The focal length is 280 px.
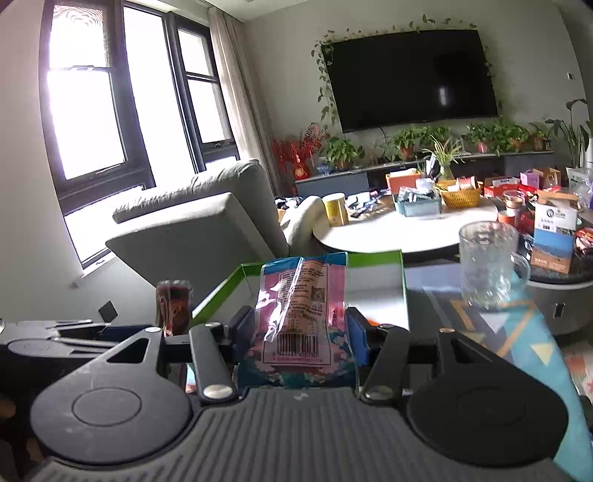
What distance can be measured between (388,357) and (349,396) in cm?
2.3

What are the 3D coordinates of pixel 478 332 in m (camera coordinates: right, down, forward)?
(0.221, 0.106, 0.275)

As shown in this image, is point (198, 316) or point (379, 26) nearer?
point (198, 316)

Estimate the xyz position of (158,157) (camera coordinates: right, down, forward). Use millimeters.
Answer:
(-936, -585, 1590)

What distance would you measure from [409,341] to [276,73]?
2.86 metres

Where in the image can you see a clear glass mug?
[485,265]

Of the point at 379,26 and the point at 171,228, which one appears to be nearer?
the point at 171,228

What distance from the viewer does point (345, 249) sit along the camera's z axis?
853 millimetres

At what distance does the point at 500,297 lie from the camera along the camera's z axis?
0.29 meters

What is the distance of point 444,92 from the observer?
6.506 feet

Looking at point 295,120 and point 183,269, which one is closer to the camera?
point 183,269

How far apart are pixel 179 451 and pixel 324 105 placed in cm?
272.1

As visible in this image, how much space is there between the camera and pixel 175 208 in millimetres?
707

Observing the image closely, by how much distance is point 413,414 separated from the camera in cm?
4.6

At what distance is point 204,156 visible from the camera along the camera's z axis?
1991 mm

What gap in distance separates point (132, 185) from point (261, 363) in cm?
157.3

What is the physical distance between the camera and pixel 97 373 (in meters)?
0.05

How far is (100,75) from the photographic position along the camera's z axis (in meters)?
1.05
